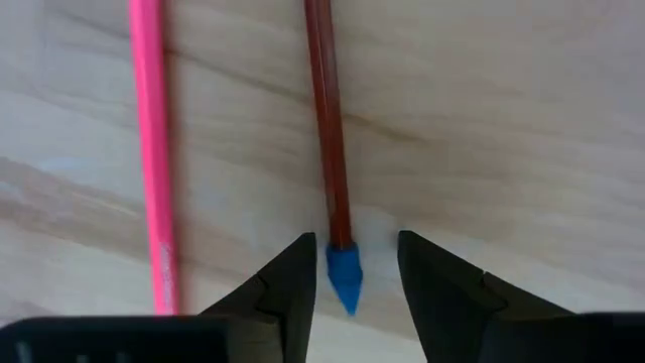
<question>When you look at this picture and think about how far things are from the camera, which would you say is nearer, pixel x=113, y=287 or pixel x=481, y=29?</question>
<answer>pixel x=481, y=29</answer>
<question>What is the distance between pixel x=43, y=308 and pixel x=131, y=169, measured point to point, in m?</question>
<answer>0.070</answer>
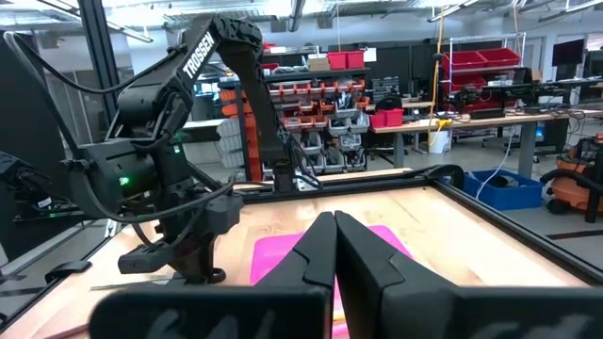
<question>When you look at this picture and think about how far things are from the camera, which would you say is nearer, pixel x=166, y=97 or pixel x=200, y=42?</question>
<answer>pixel x=166, y=97</answer>
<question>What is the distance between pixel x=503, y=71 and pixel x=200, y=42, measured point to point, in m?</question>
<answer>3.837</answer>
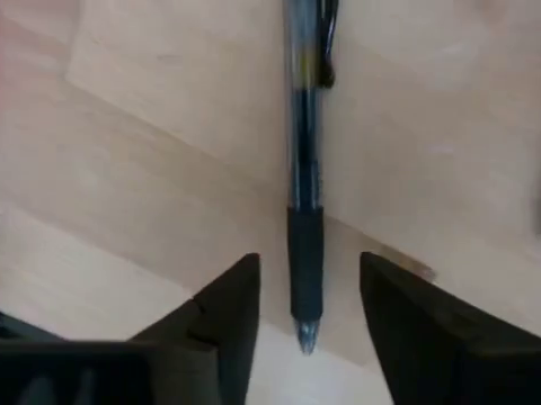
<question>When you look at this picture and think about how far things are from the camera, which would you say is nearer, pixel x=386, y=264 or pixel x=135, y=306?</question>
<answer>pixel x=386, y=264</answer>
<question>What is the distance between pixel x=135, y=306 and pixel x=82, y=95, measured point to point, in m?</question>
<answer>0.071</answer>
